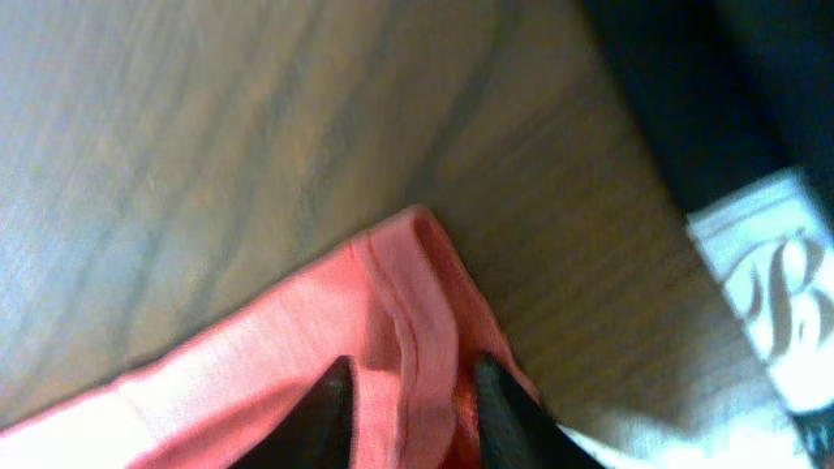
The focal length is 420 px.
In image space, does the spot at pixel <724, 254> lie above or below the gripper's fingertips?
Above.

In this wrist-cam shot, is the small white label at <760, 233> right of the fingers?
Yes.

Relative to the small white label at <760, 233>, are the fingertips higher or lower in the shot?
Lower.

